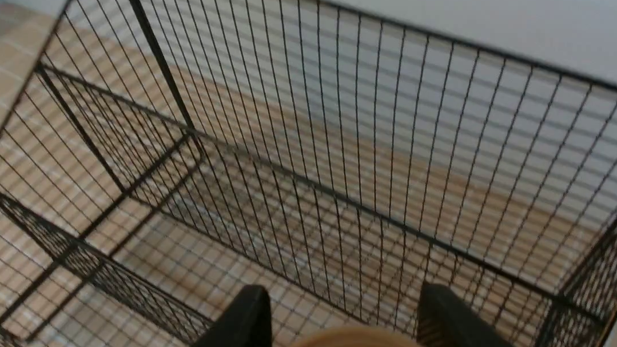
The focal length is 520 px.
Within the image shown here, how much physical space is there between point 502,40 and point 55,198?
44.2 cm

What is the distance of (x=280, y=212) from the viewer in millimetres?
501

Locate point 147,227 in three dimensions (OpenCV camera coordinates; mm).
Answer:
(-154, 52, 500)

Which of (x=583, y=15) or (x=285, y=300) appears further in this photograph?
(x=285, y=300)

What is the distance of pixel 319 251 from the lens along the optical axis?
462mm

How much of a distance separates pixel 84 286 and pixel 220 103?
249 mm

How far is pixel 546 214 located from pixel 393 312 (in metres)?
0.17

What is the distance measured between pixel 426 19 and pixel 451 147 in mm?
150

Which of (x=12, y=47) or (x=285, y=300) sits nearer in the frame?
(x=285, y=300)

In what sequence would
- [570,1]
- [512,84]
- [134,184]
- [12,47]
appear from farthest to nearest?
1. [12,47]
2. [134,184]
3. [512,84]
4. [570,1]

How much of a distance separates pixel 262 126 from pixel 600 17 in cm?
35.1

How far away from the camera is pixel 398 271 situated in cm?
44.1

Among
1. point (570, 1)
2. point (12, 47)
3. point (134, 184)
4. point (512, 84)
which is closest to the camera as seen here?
point (570, 1)

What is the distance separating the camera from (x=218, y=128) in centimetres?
58.6

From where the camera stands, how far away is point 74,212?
0.52 meters

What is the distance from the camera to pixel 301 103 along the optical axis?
1.902ft

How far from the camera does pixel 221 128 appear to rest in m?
0.58

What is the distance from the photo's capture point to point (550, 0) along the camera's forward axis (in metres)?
0.32

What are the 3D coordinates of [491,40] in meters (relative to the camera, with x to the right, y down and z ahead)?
(0.131, -0.095, 0.371)

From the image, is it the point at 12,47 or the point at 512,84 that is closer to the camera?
the point at 512,84

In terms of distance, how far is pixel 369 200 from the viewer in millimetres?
499

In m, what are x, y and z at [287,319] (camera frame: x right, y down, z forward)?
(-0.017, 0.121, 0.427)

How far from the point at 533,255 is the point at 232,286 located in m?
0.27
